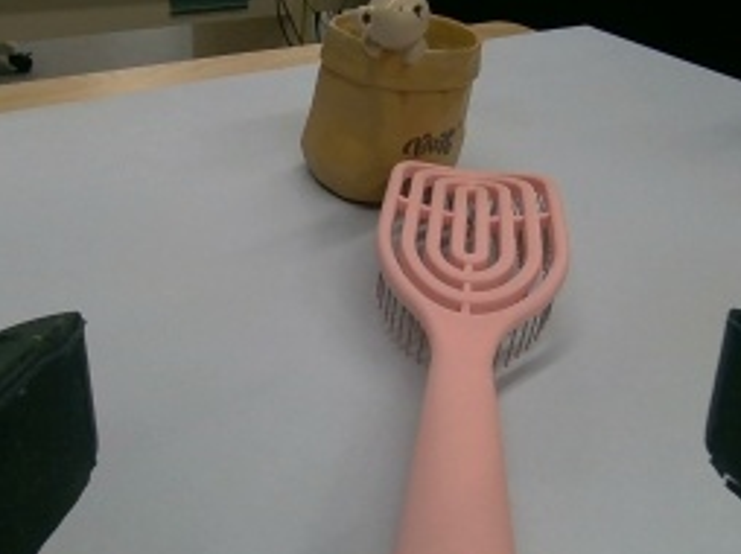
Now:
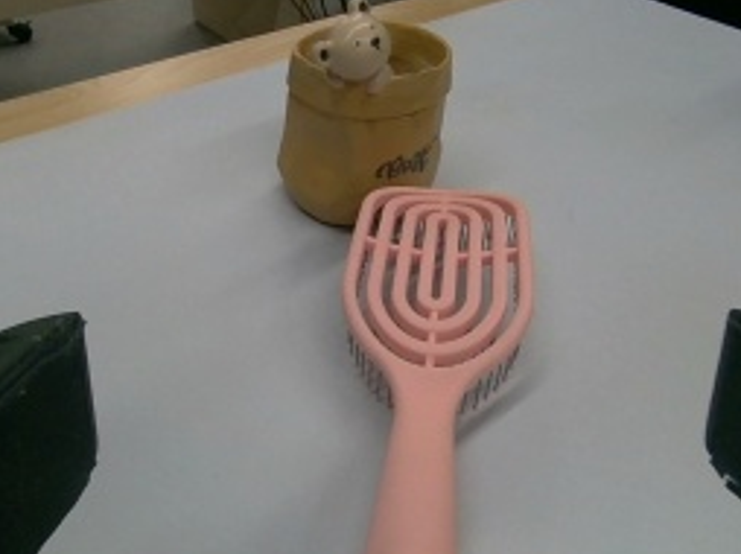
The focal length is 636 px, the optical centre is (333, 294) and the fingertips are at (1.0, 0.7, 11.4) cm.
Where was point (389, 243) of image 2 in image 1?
[421, 204]
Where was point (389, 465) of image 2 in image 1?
[429, 405]
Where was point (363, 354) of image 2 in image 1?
[396, 303]
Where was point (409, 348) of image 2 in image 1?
[445, 295]
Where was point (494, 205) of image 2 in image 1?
[522, 181]
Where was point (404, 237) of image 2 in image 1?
[435, 201]
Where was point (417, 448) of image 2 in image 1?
[458, 387]
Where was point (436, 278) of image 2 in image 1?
[468, 237]
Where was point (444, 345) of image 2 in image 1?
[480, 294]
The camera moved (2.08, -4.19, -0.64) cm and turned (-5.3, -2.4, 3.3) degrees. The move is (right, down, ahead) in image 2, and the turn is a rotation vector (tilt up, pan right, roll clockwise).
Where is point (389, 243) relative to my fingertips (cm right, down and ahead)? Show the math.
Match in image 1: (421, 204)
Lens distortion: small
Corrected for the turn = (421, 204) rotated by (5.3, 2.4, -3.3) degrees = (443, 136)
Parallax in y = 136 − 243 = -107 px
Pixels from centre = 136 − 294 = -158 px
Depth = (focal length × move down − pixels from centre × move ahead) ÷ parallax = (636 × (-4.19) − (-158) × (-0.64)) ÷ (-107) = (-2664.84 − 101.12) ÷ (-107) = -2765.96 ÷ (-107) = 25.9 cm
Right of the camera = (x − centre x) × depth ÷ focal length = (389 − 333) × 25.9 ÷ 636 = 2.3 cm
Down from the camera = (y − centre y) × depth ÷ focal length = (243 − 294) × 25.9 ÷ 636 = -2.1 cm
Offset = (right, down, depth) − fingertips = (2.3, -2.1, 25.9) − (1.0, 0.7, 11.4) = (1.3, -2.8, 14.5) cm
Would closing now pinch that exact spot? no
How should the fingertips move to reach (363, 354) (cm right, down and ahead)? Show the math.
Match in image 1: (396, 303)
Lens distortion: small
Corrected for the turn = (396, 303) rotated by (5.3, 2.4, -3.3) degrees = (422, 240)
Parallax in y = 240 − 354 = -114 px
Pixels from centre = 240 − 294 = -54 px
Depth = (focal length × move down − pixels from centre × move ahead) ÷ parallax = (636 × (-4.19) − (-54) × (-0.64)) ÷ (-114) = (-2664.84 − 34.56) ÷ (-114) = -2699.4 ÷ (-114) = 23.7 cm
Right of the camera = (x − centre x) × depth ÷ focal length = (363 − 333) × 23.7 ÷ 636 = 1.1 cm
Down from the camera = (y − centre y) × depth ÷ focal length = (354 − 294) × 23.7 ÷ 636 = 2.2 cm
Offset = (right, down, depth) − fingertips = (1.1, 2.2, 23.7) − (1.0, 0.7, 11.4) = (0.1, 1.5, 12.3) cm
Would closing now pinch that exact spot? no
